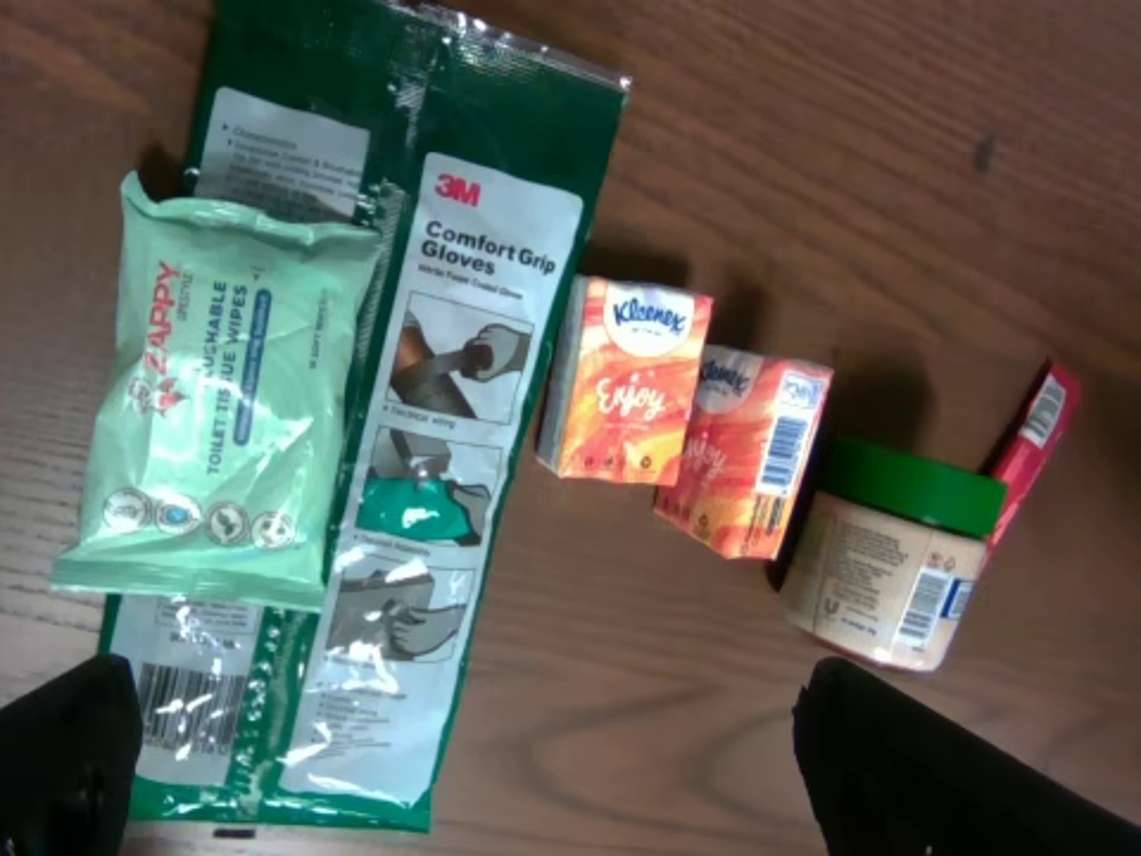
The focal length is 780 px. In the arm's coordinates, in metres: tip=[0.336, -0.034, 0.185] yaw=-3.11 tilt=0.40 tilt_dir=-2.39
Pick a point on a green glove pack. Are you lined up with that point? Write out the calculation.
Green glove pack: pixel (395, 120)
Where the gripper would land: (306, 439)
Gap right in the image ~ 0.034 m
Gap up in the image ~ 0.102 m
Image right, in the arm's axes = (cos(yaw), sin(yaw)) = (cos(-3.11), sin(-3.11)) = (-1.000, -0.032)
Image up, in the arm's axes = (-sin(yaw), cos(yaw)) = (0.032, -1.000)
Move = gap right * image right + gap up * image up = 0.034 * (-1.000, -0.032) + 0.102 * (0.032, -1.000) = (-0.031, -0.103) m
Target = tip + move = (0.336, -0.034) + (-0.031, -0.103) = (0.305, -0.137) m
Distance to move = sqrt((-0.031)**2 + (-0.103)**2) = 0.108 m
Lined up (within 0.02 m)? 0.108 >= 0.02, so no
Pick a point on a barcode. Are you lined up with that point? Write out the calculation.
Barcode: pixel (188, 700)
Where the gripper would land: (306, 439)
Gap right in the image ~ -0.042 m
Gap up in the image ~ -0.098 m
Image right, in the arm's axes = (cos(yaw), sin(yaw)) = (cos(-3.11), sin(-3.11)) = (-1.000, -0.032)
Image up, in the arm's axes = (-sin(yaw), cos(yaw)) = (0.032, -1.000)
Move = gap right * image right + gap up * image up = -0.042 * (-1.000, -0.032) + (-0.098) * (0.032, -1.000) = (0.039, 0.099) m
Target = tip + move = (0.336, -0.034) + (0.039, 0.099) = (0.375, 0.065) m
Distance to move = sqrt(0.039**2 + 0.099**2) = 0.106 m
Lined up (within 0.02 m)? 0.106 >= 0.02, so no
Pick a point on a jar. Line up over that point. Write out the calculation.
Jar: pixel (902, 519)
Where the gripper would land: (306, 439)
Gap right in the image ~ 0.225 m
Gap up in the image ~ -0.040 m
Image right, in the arm's axes = (cos(yaw), sin(yaw)) = (cos(-3.11), sin(-3.11)) = (-1.000, -0.032)
Image up, in the arm's axes = (-sin(yaw), cos(yaw)) = (0.032, -1.000)
Move = gap right * image right + gap up * image up = 0.225 * (-1.000, -0.032) + (-0.040) * (0.032, -1.000) = (-0.226, 0.033) m
Target = tip + move = (0.336, -0.034) + (-0.226, 0.033) = (0.110, -0.001) m
Distance to move = sqrt((-0.226)**2 + 0.033**2) = 0.228 m
Lined up already (within 0.02 m)? 0.228 >= 0.02, so no
